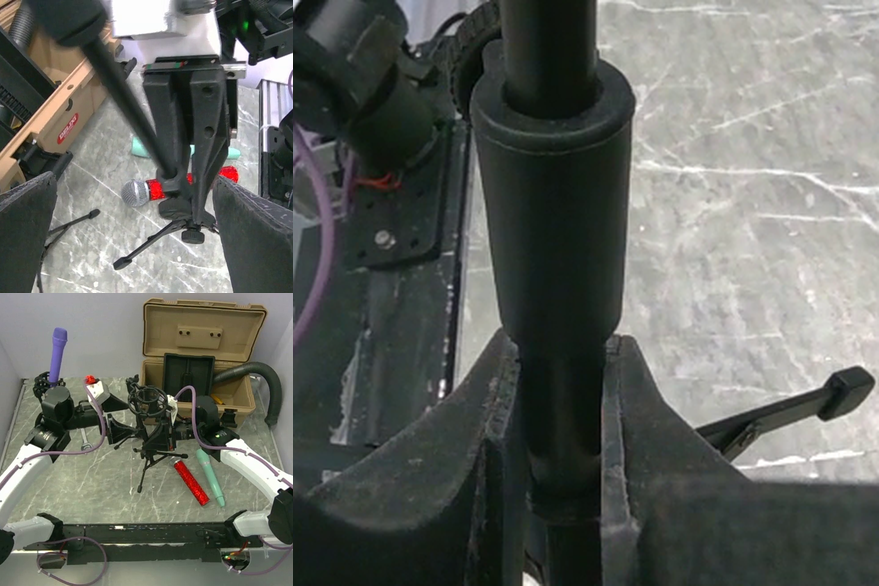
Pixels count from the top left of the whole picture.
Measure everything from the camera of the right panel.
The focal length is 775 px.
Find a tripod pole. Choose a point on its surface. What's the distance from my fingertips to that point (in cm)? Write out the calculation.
Where the fingertips would meet: at (570, 350), depth ≈ 14.9 cm
Tripod pole: at (551, 184), depth ≈ 8.8 cm
Forward = object depth − fingertip depth = 8.8 − 14.9 = -6.1 cm
Right of the fingertips ≈ 0.0 cm
Down from the fingertips ≈ -2.6 cm
Distance = √(forward² + right² + down²) = √((-6.1)² + 0.0² + (-2.6)²) = 6.6 cm
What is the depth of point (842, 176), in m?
0.438
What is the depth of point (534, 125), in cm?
8.5
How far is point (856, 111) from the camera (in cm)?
45.7
